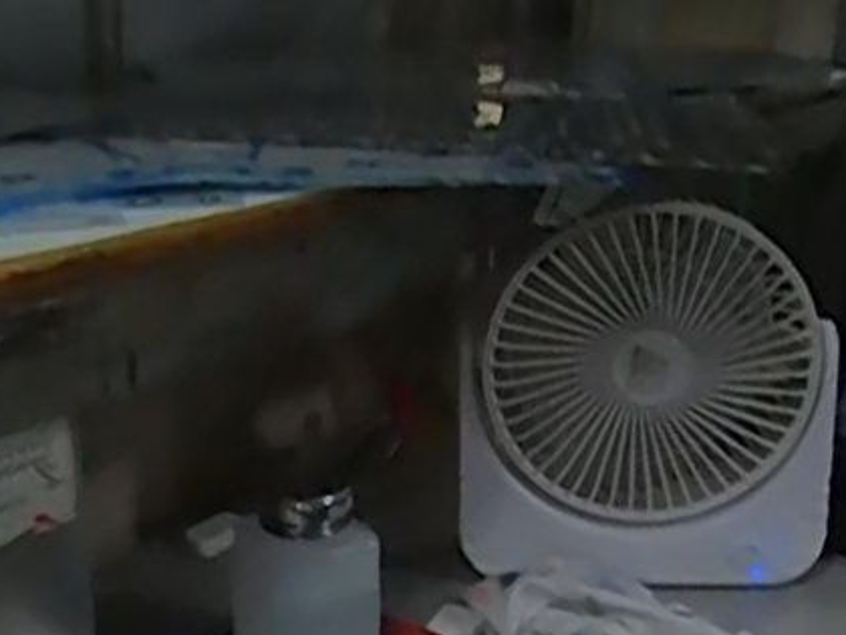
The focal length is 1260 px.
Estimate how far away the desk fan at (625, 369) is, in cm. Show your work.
Edge pixels: (646, 204), (649, 584)
Real size ~ 19.4 cm
Size in the image = sqrt((649 - 646)**2 + (584 - 204)**2) = 380 px
Depth = focal length * real size / size in the image = 1260 * 19.4 / 380 = 64.3 cm
